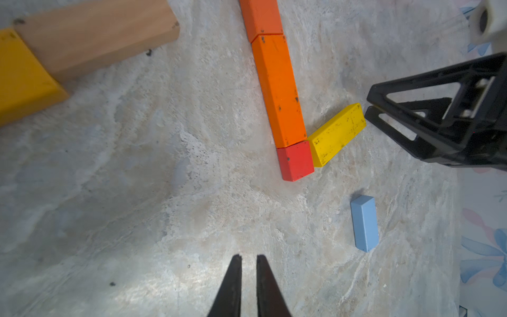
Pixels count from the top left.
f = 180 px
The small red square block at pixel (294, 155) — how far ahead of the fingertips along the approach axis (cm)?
8.4 centimeters
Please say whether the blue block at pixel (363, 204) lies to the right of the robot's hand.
yep
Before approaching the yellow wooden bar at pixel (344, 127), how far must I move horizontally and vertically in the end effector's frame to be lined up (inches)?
right by 4.1 inches, up by 1.2 inches
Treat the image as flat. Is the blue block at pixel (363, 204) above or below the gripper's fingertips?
above
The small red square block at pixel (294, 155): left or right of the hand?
right
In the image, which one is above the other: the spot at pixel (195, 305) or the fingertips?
the fingertips
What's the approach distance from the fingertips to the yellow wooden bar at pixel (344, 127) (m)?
0.128 meters
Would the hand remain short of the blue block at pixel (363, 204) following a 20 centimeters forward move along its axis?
nope
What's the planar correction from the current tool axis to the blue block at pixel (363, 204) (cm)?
right by 13.9 centimeters, down by 5.4 centimeters
